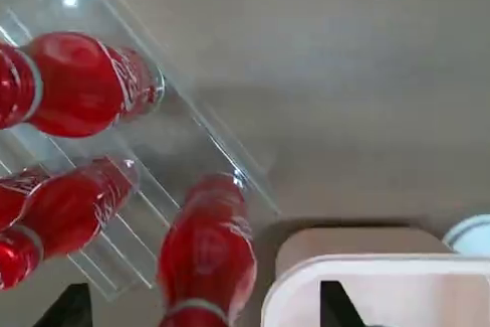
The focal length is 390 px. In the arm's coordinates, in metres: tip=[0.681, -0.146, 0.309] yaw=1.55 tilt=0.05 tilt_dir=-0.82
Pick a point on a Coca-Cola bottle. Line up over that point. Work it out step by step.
Coca-Cola bottle: at (204, 278)
Spot straight below the gripper: (208, 284)
Gap right in the picture ≈ -0.002 m
Gap up in the picture ≈ 0.001 m
Picture right, in the arm's axes = (cos(yaw), sin(yaw)) = (cos(1.55), sin(1.55)) = (0.021, 1.000)
Picture up, in the arm's axes = (-sin(yaw), cos(yaw)) = (-1.000, 0.021)
Move = gap right · picture right + gap up · picture up = -0.002 · (0.021, 1.000) + 0.001 · (-1.000, 0.021) = (-0.001, -0.002) m
Target = tip + move = (0.681, -0.146) + (-0.001, -0.002) = (0.680, -0.148) m
Length of the move = √((-0.001)² + (-0.002)²) = 0.002 m
Lined up already (within 0.02 m)? 0.002 < 0.02, so yes
